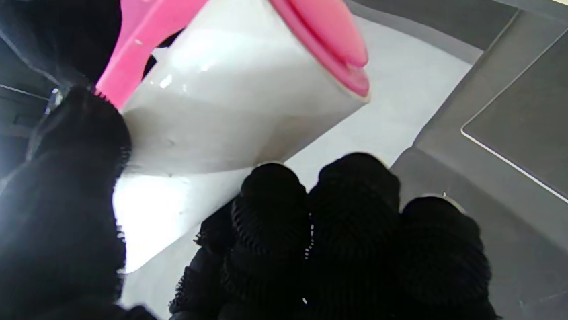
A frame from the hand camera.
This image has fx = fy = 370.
What's the range from the camera to the lint roller at (238, 74)?
A) 0.182 m
B) 0.397 m
C) 0.038 m
D) 0.083 m
D
Give me the range from the camera to the surface at (427, 259).
A) 0.017 m
B) 0.084 m
C) 0.029 m
D) 0.049 m
B
Which is nearer to the camera, would you say: the surface at (402, 47) or the surface at (195, 170)?
A) the surface at (195, 170)
B) the surface at (402, 47)
A
What's the range from the camera to the surface at (468, 44)?
A) 0.828 m
B) 0.539 m
B
